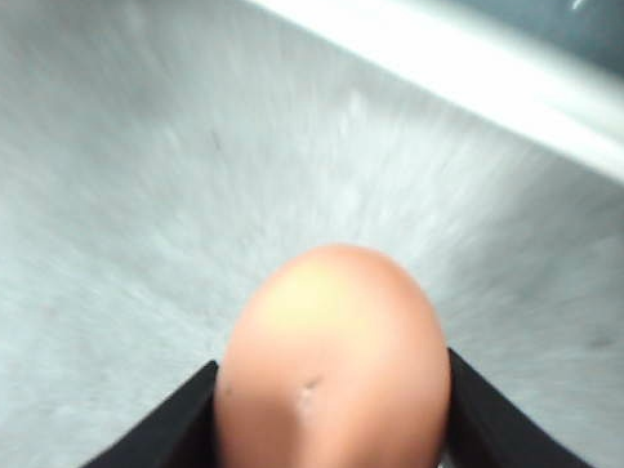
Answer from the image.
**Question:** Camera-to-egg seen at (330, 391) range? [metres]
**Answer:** 0.09 m

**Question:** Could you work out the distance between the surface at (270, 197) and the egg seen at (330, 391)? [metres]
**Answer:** 0.19 m

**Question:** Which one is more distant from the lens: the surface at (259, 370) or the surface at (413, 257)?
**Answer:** the surface at (413, 257)

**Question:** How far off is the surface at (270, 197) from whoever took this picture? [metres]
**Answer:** 0.27 m

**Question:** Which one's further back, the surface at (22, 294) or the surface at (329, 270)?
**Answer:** the surface at (22, 294)

